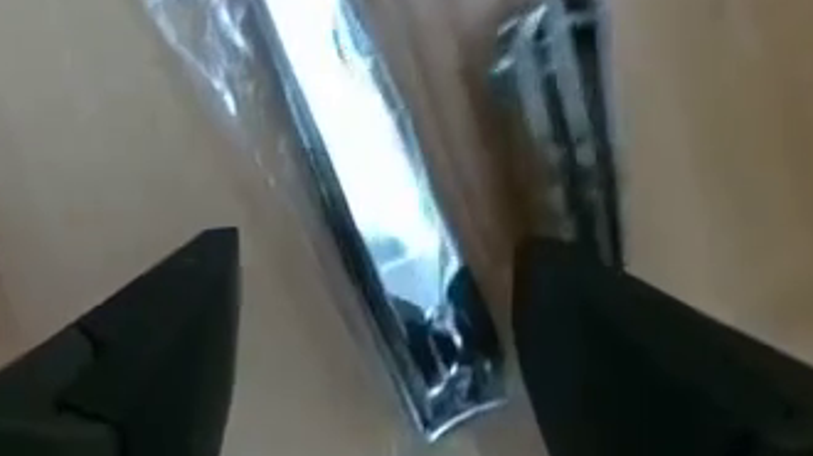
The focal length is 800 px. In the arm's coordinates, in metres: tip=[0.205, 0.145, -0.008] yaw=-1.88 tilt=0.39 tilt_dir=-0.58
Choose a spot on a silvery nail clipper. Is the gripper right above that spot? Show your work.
Silvery nail clipper: pixel (346, 141)
Where the gripper would land: (376, 255)
Error right in the image ≈ -0.005 m
Error up in the image ≈ 0.015 m
Image right, in the arm's axes = (cos(yaw), sin(yaw)) = (cos(-1.88), sin(-1.88)) = (-0.304, -0.953)
Image up, in the arm's axes = (-sin(yaw), cos(yaw)) = (0.953, -0.304)
Move = error right × image right + error up × image up = -0.005 × (-0.304, -0.953) + 0.015 × (0.953, -0.304) = (0.016, 0.000) m
Goal = tip + move = (0.205, 0.145) + (0.016, 0.000) = (0.221, 0.145) m
Distance to move = √(0.016² + 0.000²) = 0.016 m
Lined up (within 0.02 m)? 0.016 < 0.02, so yes
